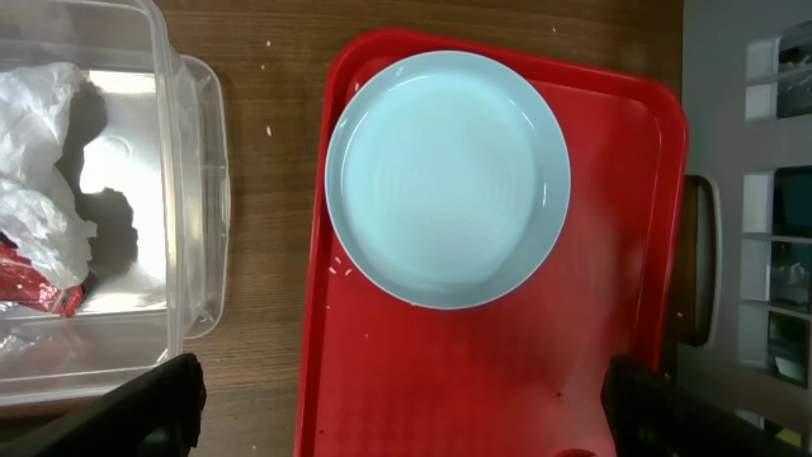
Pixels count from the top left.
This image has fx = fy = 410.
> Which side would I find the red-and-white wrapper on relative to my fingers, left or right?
left
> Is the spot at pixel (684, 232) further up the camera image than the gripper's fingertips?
yes
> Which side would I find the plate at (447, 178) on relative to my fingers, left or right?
right
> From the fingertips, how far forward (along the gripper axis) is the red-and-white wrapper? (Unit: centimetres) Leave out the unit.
13.7
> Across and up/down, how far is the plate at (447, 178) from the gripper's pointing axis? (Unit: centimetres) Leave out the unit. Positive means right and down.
3.2, 3.1
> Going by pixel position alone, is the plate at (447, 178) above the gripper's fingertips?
yes
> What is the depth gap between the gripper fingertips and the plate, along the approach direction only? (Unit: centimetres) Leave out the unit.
23.1
